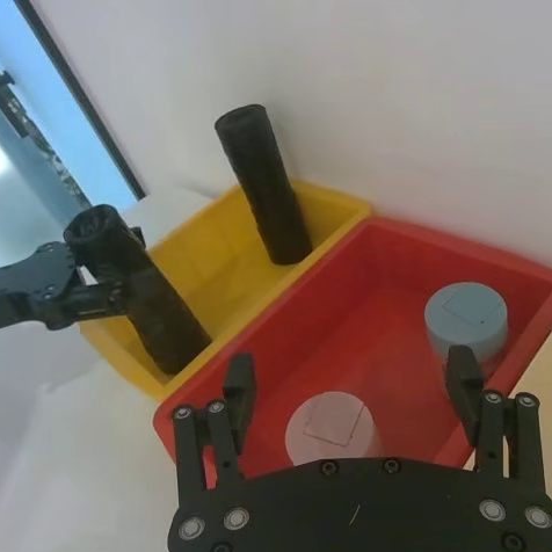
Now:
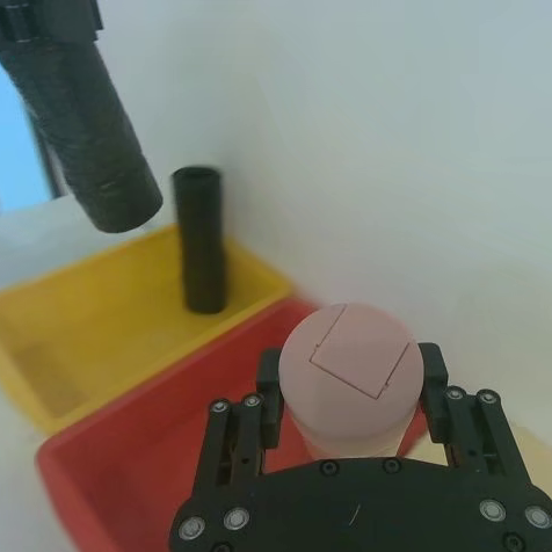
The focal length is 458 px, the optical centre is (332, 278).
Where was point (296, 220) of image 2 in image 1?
[353, 130]
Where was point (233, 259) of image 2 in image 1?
[305, 198]
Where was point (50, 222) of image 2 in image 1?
[137, 221]
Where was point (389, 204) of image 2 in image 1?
[447, 60]
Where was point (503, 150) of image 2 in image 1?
out of view
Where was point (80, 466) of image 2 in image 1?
hidden
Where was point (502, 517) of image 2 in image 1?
on the gripper
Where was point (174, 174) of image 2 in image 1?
[218, 122]
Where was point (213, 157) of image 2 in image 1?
[255, 97]
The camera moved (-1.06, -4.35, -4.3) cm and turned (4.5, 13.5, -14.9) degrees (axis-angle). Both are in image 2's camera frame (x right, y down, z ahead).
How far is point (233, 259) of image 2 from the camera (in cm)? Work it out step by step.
Same point in image 1: (305, 198)
Lens distortion: small
With the camera's turn undone = (305, 198) rotated by (-4.5, -13.5, 14.9) degrees = (213, 214)
Shift in y = 214 - 259 = -45 px
Pixels from centre = 214 - 278 = -64 px
Depth = (focal length * move down - pixels from centre * move ahead) / shift = (458 * (-4.35) - (-64) * (-4.3)) / (-45) = (-1992.3 - 275.2) / (-45) = -2267.5 / (-45) = 50.4 cm
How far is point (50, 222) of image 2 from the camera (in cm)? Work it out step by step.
Same point in image 1: (137, 221)
Lens distortion: small
With the camera's turn undone = (137, 221) rotated by (-4.5, -13.5, 14.9) degrees = (18, 182)
Shift in y = 182 - 222 = -40 px
Pixels from centre = 182 - 278 = -96 px
Depth = (focal length * move down - pixels from centre * move ahead) / shift = (458 * (-4.35) - (-96) * (-4.3)) / (-40) = (-1992.3 - 412.8) / (-40) = -2405.1 / (-40) = 60.1 cm
